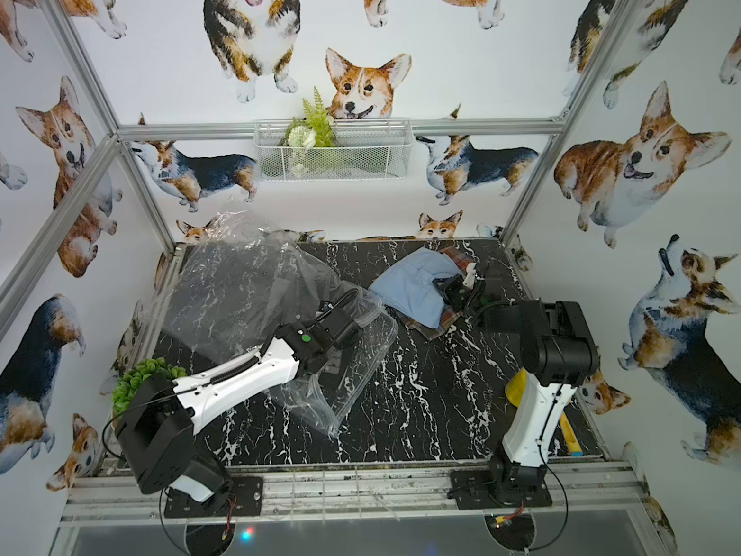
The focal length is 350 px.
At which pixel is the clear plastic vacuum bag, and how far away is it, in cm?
(248, 278), 114.8 cm
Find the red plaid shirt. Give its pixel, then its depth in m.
(462, 262), 1.141 m
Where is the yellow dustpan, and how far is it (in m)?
(569, 437), 0.816 m
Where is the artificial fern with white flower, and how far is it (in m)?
(308, 137), 0.830 m
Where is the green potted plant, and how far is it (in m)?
(157, 367), 0.759 m
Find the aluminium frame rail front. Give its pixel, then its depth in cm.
(611, 488), 77.7 cm
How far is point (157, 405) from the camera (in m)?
0.480
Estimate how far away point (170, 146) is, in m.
0.990
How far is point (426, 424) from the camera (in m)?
0.853
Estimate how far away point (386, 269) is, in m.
1.154
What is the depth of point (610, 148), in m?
0.835
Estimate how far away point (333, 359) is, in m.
0.744
